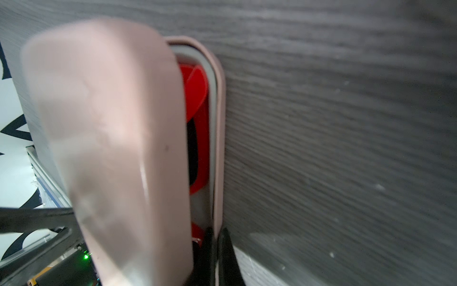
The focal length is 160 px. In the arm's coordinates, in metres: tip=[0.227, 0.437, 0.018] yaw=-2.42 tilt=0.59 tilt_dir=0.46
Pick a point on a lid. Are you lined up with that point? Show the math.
Lid: at (111, 136)
Going straight down, the gripper lands at: (224, 233)
Gap right in the picture ≈ -0.016 m
Gap up in the picture ≈ 0.063 m
Picture right, in the arm's axes = (cos(yaw), sin(yaw)) = (cos(-2.42), sin(-2.42)) = (-0.751, -0.661)
Picture up, in the arm's axes = (-sin(yaw), cos(yaw)) = (0.661, -0.751)
Move = gap right · picture right + gap up · picture up = -0.016 · (-0.751, -0.661) + 0.063 · (0.661, -0.751) = (0.054, -0.037) m
Goal = tip + move = (0.227, 0.437) + (0.054, -0.037) = (0.281, 0.400) m
Distance to move = √(0.054² + (-0.037)²) = 0.065 m
Lined up (within 0.02 m)? 0.065 ≥ 0.02, so no
